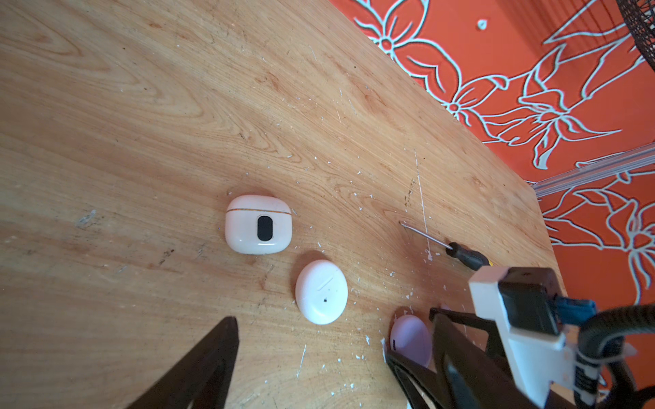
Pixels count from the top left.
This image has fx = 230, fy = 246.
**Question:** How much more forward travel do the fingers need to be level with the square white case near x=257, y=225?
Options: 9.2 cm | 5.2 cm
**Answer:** 9.2 cm

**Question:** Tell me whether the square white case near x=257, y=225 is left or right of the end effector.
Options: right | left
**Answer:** left

